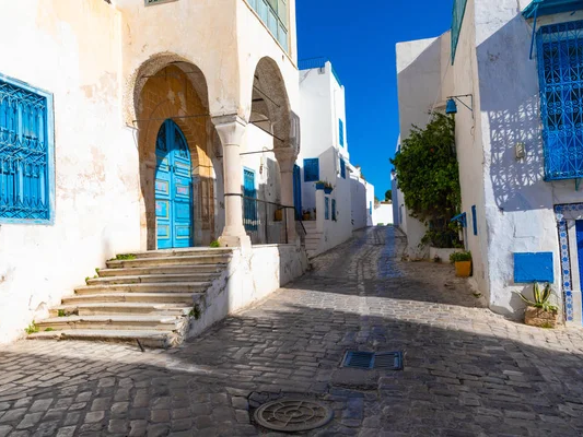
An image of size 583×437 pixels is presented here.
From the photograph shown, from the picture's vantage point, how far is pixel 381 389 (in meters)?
3.85

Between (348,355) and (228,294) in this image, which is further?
(228,294)

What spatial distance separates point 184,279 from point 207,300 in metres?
0.75

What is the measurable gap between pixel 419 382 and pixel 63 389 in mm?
3231

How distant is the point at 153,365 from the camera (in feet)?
14.8

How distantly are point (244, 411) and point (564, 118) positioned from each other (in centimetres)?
622

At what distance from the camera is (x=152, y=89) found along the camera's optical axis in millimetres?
9122

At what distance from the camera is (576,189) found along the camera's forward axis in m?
6.36

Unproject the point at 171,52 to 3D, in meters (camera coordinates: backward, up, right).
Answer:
(-7.98, 3.07, -2.23)

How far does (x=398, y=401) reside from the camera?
3580 millimetres

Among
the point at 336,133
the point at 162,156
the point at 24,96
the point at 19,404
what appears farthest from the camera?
the point at 336,133

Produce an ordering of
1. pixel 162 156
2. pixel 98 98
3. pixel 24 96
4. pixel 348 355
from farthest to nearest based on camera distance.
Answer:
1. pixel 162 156
2. pixel 98 98
3. pixel 24 96
4. pixel 348 355

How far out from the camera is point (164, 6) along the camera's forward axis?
317 inches

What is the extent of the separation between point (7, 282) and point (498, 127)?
7320 mm

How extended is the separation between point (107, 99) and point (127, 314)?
3905 millimetres

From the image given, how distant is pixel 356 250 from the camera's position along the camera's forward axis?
53.4 feet

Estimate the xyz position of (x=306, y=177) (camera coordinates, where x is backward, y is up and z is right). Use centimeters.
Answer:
(-1760, 169, 64)

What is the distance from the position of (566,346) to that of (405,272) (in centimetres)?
557

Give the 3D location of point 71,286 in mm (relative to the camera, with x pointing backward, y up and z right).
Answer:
(-6624, -1046, -3357)

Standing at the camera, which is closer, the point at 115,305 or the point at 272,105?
the point at 115,305

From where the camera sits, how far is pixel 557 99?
6.48 meters

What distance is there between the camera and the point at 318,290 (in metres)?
8.93

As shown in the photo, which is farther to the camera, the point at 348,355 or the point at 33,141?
the point at 33,141
